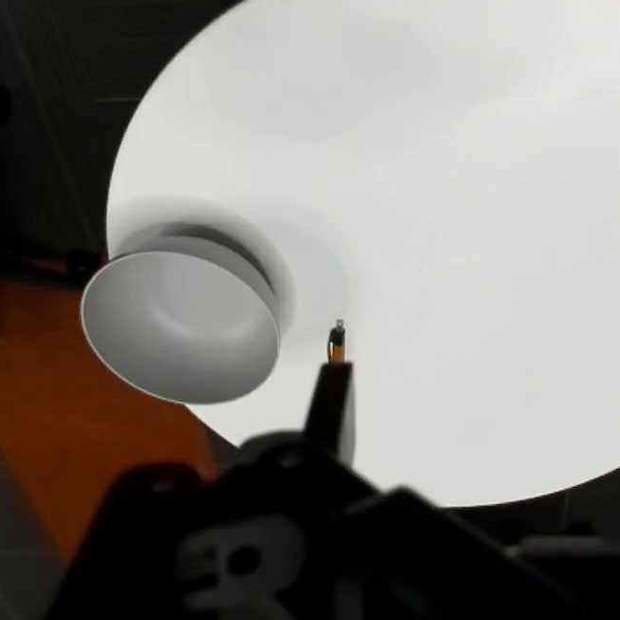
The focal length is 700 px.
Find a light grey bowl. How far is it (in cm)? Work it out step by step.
Location: (180, 300)
Endpoints: (81, 320), (276, 320)
Size in the image = 276 - 81 = 195 px
Actual size ~ 16.6 cm
Distance from the camera = focal length * actual size / size in the image = 700 * 16.6 / 195 = 59.6 cm
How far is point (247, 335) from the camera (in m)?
0.659
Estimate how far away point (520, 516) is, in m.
2.009
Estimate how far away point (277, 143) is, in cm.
56.8
